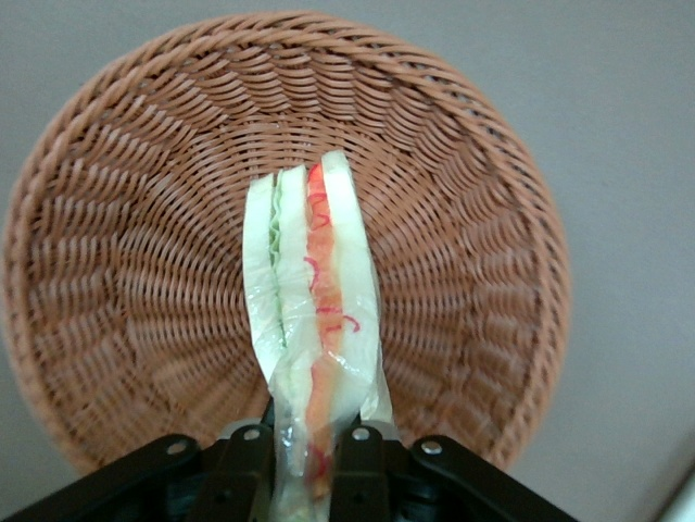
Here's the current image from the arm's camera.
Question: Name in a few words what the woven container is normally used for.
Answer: Holding or carrying items

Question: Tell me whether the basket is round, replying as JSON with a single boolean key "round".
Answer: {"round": true}

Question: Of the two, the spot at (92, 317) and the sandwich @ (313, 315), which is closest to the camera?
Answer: The sandwich @ (313, 315)

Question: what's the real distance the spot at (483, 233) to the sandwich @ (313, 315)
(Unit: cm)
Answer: 12.2 cm

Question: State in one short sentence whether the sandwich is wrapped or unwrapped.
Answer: The sandwich is wrapped in clear plastic.

